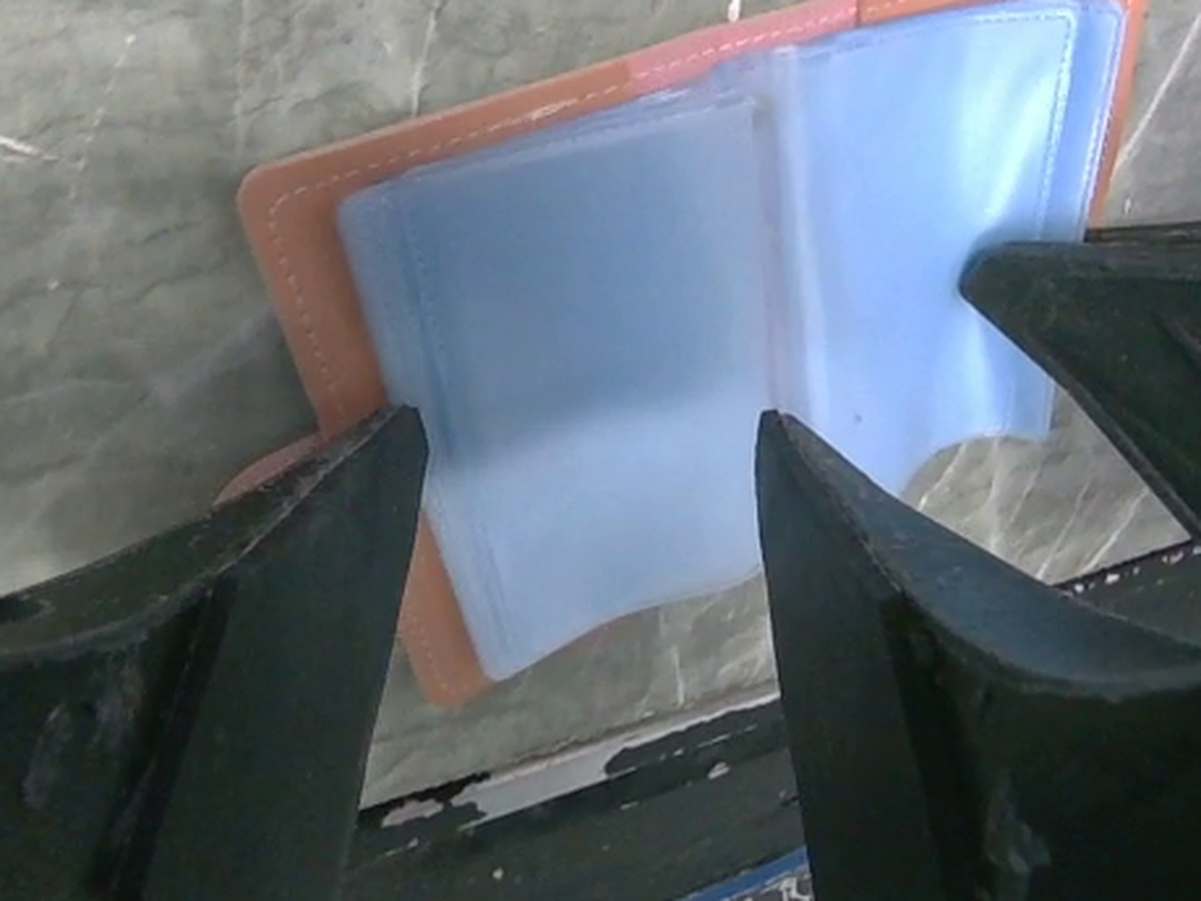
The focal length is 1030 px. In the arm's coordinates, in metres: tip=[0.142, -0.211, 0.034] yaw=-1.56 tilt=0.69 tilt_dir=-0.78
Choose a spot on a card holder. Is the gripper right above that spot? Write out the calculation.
Card holder: at (667, 265)
Going straight down, the gripper lands at: (588, 396)
Error right in the picture ≈ 0.014 m
Error up in the picture ≈ 0.020 m
Picture right, in the arm's axes = (cos(yaw), sin(yaw)) = (cos(-1.56), sin(-1.56)) = (0.011, -1.000)
Picture up, in the arm's axes = (-sin(yaw), cos(yaw)) = (1.000, 0.011)
Move = error right × picture right + error up × picture up = 0.014 × (0.011, -1.000) + 0.020 × (1.000, 0.011) = (0.020, -0.014) m
New position = tip + move = (0.142, -0.211) + (0.020, -0.014) = (0.162, -0.225) m
Length of the move = √(0.020² + (-0.014)²) = 0.024 m
Lined up (within 0.02 m)? 0.024 ≥ 0.02, so no
